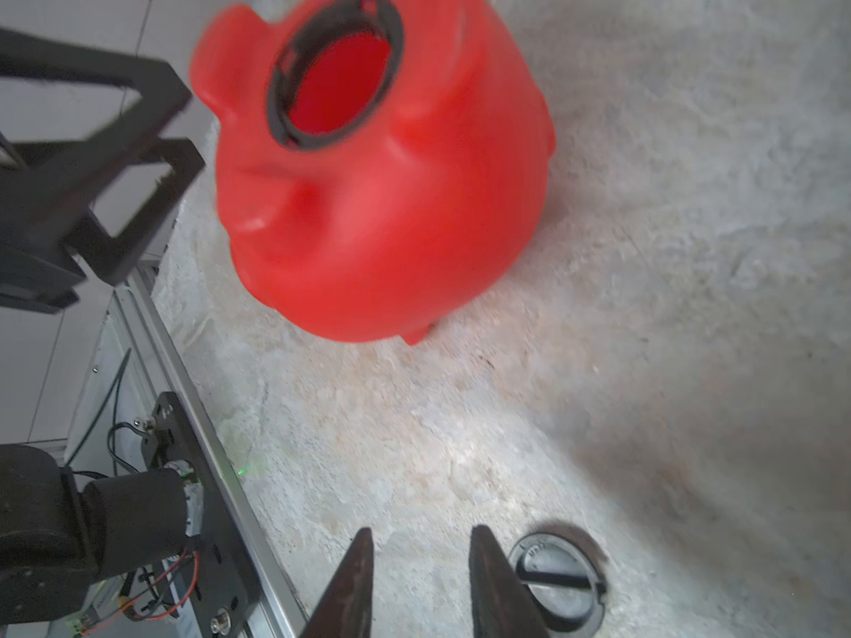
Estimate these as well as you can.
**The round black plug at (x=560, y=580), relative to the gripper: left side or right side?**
The answer is right.

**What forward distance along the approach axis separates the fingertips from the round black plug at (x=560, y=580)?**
The round black plug at (x=560, y=580) is 24 mm ahead.

